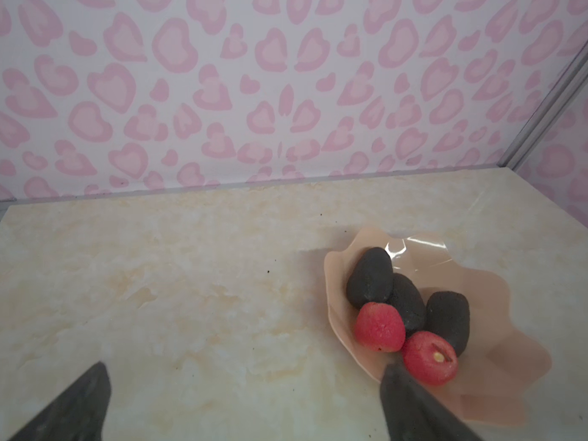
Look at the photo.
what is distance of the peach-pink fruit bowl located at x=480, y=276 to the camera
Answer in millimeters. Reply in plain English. The z-distance from the camera to the peach-pink fruit bowl located at x=480, y=276 is 456 mm.
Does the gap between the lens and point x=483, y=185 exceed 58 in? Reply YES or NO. NO.
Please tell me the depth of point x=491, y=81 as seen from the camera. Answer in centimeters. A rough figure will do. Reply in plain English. The estimated depth of point x=491, y=81 from the camera is 66 cm.
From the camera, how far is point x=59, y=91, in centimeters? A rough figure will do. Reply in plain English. Point x=59, y=91 lies at roughly 40 cm from the camera.
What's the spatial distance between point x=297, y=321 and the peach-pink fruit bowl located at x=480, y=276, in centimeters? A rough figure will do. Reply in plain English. The segment joining point x=297, y=321 and the peach-pink fruit bowl located at x=480, y=276 has a length of 26 cm.
